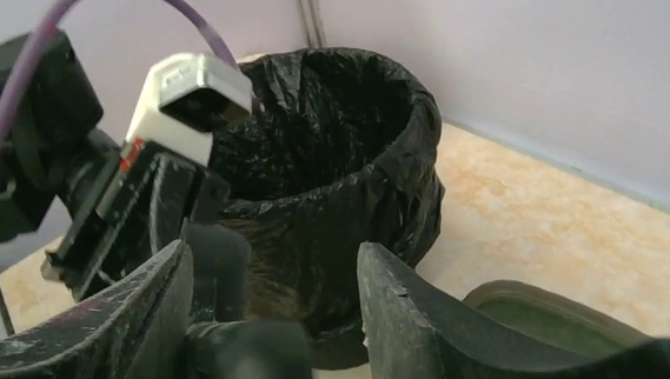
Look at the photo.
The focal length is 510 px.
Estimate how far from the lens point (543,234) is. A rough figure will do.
Roughly 25 inches
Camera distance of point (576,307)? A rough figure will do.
Roughly 17 inches
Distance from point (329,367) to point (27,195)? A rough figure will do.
Roughly 14 inches
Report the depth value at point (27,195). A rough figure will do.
Roughly 13 inches
